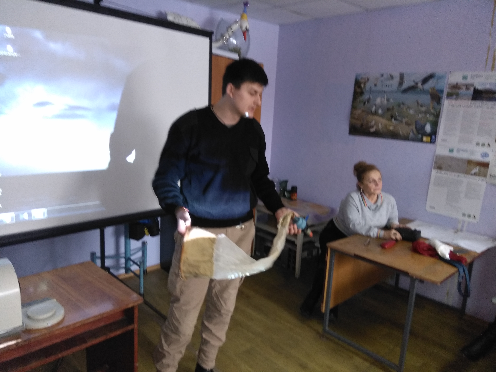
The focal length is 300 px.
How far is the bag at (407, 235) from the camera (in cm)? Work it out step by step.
Opposite edges: (394, 228), (420, 233)
Actual size ≈ 21.0 cm
Size in pixels = √((420 − 394)² + (233 − 228)²) = 26 px
Depth = focal length × actual size / size in pixels = 300 × 21.0 / 26 = 242.3 cm
